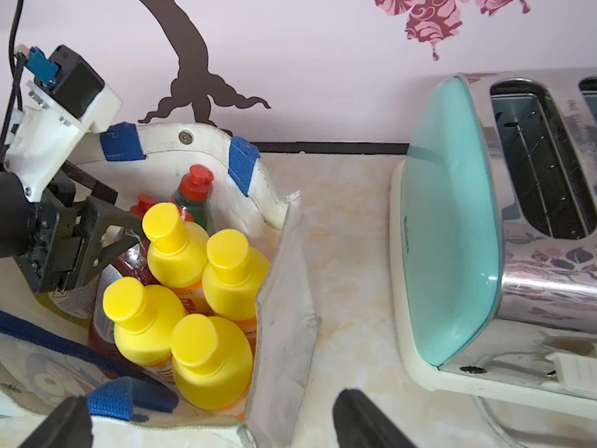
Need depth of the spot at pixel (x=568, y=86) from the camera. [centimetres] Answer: Around 34.7 centimetres
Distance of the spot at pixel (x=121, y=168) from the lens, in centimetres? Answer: Around 32.0 centimetres
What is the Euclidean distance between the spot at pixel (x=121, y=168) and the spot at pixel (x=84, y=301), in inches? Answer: Around 6.3 inches
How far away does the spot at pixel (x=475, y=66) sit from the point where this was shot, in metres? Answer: Around 0.522 metres
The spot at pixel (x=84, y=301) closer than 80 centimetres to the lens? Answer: Yes
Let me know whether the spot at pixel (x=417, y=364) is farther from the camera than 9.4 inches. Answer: Yes
